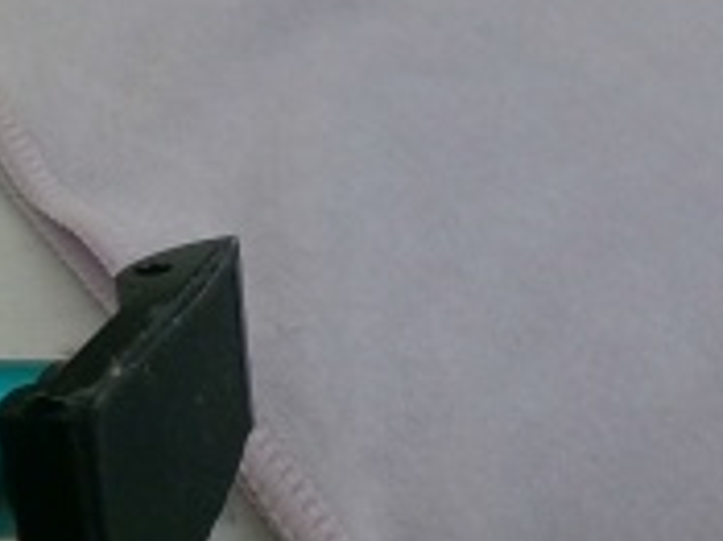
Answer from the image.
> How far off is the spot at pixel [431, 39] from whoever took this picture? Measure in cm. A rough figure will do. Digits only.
23
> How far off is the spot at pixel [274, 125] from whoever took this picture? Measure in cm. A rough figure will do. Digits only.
20
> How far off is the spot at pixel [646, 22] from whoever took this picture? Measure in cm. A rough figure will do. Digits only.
26
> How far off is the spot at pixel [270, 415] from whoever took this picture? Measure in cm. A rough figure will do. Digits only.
14
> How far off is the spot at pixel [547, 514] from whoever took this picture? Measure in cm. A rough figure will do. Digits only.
14
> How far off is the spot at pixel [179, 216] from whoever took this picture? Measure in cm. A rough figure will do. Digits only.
17
